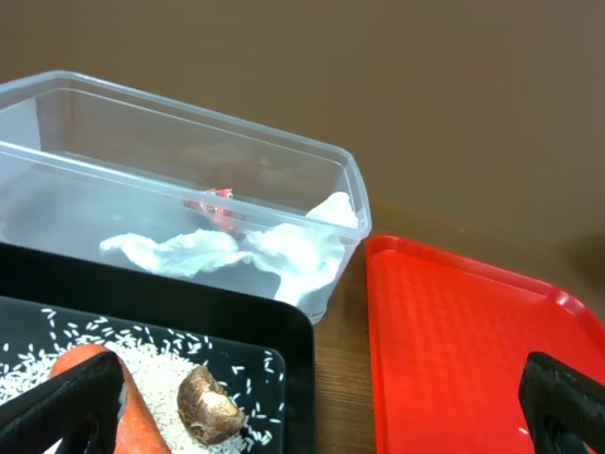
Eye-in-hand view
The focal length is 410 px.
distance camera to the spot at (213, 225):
0.302 metres
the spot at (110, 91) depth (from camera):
0.429 metres
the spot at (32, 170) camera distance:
0.283 metres
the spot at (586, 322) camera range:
0.476 metres
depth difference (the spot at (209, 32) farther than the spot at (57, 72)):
0.110 metres
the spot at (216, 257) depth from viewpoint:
0.326 metres
